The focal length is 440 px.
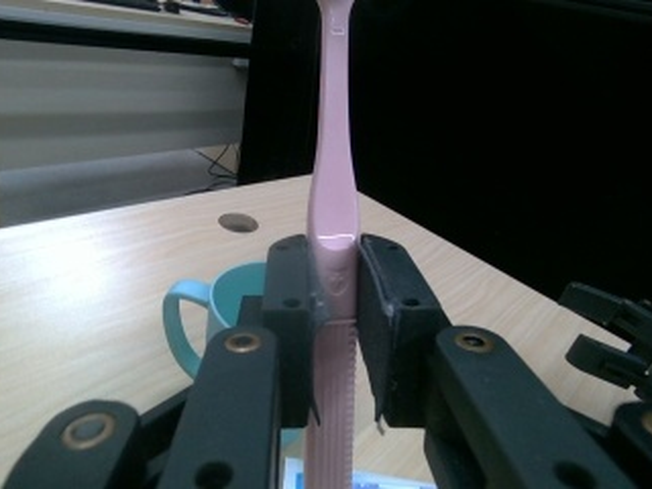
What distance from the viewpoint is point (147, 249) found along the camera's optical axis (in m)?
0.441

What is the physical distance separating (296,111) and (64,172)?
3.398 feet

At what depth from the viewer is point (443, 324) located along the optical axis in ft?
0.253

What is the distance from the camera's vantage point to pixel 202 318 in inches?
14.91

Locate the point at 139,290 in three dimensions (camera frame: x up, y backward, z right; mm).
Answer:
(-41, -386, -168)

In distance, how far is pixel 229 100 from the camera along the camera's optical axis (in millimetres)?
1791

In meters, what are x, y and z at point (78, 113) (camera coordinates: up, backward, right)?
(0.417, -1.338, -0.784)

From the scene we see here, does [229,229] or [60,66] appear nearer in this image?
[229,229]

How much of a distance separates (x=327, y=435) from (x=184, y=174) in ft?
6.983

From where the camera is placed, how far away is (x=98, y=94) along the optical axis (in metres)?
1.357

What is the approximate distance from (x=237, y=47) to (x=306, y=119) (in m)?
0.341

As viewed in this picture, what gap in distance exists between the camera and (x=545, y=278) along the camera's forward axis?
1182mm

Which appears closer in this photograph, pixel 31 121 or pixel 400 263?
pixel 400 263

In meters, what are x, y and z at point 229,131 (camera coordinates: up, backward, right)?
(0.486, -1.874, -0.417)

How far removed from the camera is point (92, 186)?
5.695ft

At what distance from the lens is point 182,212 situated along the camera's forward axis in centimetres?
52.3

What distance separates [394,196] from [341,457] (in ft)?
4.596

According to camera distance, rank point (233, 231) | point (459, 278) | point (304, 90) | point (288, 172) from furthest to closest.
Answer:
point (288, 172) → point (304, 90) → point (459, 278) → point (233, 231)

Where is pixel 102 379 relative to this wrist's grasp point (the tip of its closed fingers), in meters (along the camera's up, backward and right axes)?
(-0.088, -0.184, -0.157)

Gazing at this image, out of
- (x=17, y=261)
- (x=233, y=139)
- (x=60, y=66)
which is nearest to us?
(x=17, y=261)

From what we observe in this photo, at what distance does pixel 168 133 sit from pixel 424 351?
5.696ft

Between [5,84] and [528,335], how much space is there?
139.0 cm

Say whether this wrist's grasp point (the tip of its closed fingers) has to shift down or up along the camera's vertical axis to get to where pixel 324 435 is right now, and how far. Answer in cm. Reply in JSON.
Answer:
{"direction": "down", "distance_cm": 3.5}

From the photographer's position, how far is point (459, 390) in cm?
6.3

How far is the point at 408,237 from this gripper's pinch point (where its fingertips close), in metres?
0.515

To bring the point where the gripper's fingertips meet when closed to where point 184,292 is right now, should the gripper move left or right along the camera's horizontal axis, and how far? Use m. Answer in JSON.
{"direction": "left", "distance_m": 0.087}

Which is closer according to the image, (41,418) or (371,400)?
(41,418)
